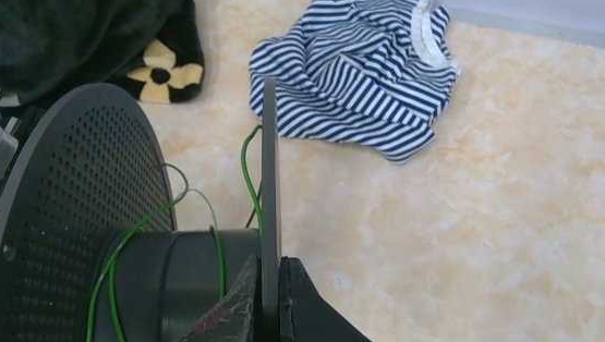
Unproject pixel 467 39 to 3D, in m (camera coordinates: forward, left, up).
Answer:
(0.582, -0.199, 0.158)

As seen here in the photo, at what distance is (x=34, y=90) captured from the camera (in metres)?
0.56

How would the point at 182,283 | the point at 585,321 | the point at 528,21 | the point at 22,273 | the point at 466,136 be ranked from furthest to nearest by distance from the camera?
the point at 528,21 > the point at 466,136 > the point at 585,321 > the point at 182,283 > the point at 22,273

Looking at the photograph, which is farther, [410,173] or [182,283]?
[410,173]

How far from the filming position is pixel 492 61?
567 mm

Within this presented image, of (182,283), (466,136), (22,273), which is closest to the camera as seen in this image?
(22,273)

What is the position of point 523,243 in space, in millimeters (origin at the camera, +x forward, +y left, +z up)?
(482, -226, -74)

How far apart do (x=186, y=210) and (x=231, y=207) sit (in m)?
0.05

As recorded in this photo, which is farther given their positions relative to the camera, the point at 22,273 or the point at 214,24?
the point at 214,24

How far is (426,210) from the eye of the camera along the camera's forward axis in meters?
0.50

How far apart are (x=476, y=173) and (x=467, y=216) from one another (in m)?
0.05

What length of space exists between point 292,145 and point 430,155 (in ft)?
0.51

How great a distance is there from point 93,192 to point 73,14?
443 millimetres

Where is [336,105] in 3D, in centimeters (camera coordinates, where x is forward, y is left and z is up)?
(53.3, -3.7, 7.3)

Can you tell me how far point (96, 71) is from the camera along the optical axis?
57.4 cm

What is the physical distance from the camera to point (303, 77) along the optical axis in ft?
1.71

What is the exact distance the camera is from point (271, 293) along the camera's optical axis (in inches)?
4.16

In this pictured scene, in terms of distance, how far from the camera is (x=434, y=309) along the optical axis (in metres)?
0.46

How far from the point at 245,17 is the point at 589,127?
0.43 metres

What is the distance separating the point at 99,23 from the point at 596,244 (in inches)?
23.08

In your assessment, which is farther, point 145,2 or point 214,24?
point 214,24

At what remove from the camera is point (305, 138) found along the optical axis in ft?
1.80

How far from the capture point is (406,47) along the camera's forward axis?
1.778ft
